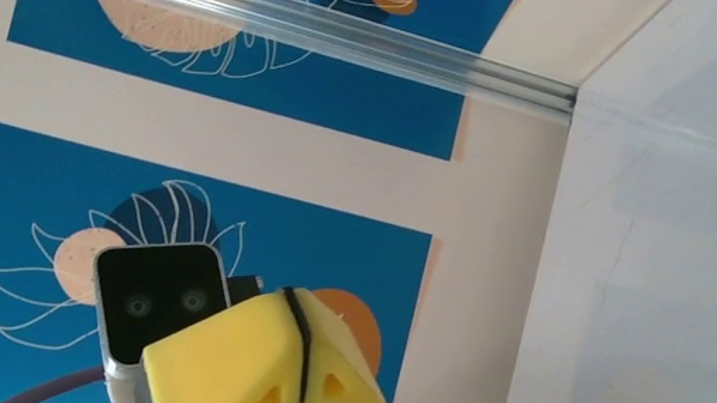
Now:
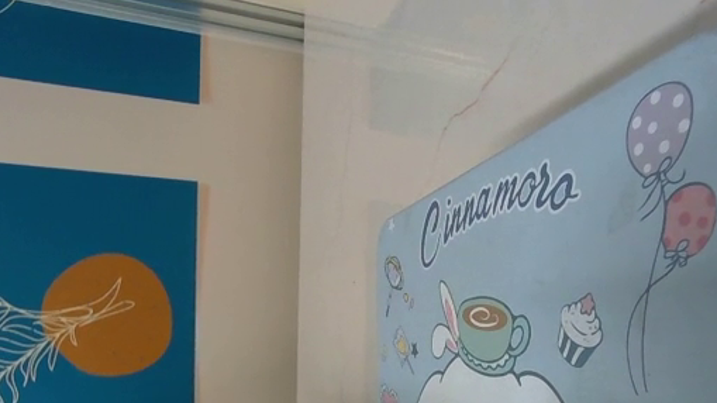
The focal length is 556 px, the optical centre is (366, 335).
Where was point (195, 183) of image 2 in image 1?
[429, 236]
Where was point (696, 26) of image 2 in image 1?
out of view
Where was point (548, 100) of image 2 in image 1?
out of view
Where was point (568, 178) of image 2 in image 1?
out of view
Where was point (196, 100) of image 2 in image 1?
[447, 157]
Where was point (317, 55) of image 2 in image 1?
[592, 133]
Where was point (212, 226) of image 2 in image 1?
[436, 280]
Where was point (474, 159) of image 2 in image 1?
out of view
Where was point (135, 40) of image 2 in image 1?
[404, 94]
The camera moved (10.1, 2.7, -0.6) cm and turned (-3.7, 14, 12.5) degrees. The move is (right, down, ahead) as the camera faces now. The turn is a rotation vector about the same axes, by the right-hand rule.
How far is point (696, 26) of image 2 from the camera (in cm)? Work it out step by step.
In image 1: out of view, so can't triangulate
Estimated depth ≈ 18.2 cm
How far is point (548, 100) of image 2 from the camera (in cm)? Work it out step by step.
In image 1: out of view, so can't triangulate
Estimated depth ≈ 25.3 cm
